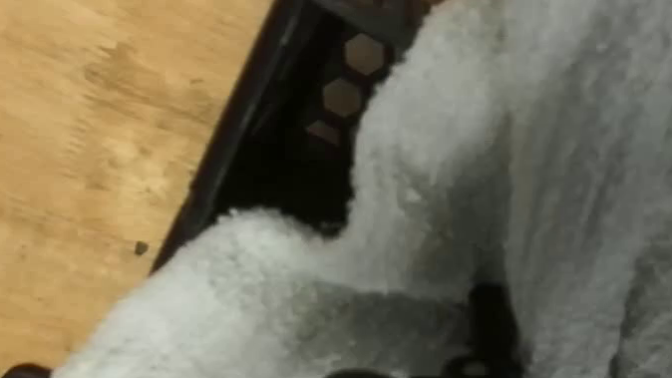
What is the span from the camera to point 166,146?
291 millimetres

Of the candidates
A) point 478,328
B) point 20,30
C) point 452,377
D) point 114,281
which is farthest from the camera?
point 114,281

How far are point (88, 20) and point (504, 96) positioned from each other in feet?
0.620

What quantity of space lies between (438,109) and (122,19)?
17.2 centimetres

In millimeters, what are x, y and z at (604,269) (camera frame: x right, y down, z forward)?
(49, 15, 127)

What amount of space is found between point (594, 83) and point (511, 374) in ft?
0.174

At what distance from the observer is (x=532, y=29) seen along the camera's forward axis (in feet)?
0.416

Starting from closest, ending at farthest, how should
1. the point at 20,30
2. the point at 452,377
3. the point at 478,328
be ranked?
the point at 452,377 < the point at 478,328 < the point at 20,30

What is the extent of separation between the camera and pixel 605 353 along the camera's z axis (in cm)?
13.0

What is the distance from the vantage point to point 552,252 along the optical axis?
0.129m

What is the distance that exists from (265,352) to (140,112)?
0.539 ft

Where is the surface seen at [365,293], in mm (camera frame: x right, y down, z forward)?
(6, 21, 149)

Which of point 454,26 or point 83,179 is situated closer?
point 454,26

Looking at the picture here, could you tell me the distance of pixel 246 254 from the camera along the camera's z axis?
0.149 meters

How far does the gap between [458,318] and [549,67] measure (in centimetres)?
5.6

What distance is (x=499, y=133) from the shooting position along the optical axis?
13.8 centimetres

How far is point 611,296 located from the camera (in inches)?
5.05

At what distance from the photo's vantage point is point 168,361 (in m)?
0.148

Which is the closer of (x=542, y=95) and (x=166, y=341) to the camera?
(x=542, y=95)

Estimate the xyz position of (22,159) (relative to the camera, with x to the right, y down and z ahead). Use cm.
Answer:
(-11.5, -1.0, 29.8)

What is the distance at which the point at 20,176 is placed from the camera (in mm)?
300

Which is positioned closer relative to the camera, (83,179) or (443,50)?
(443,50)
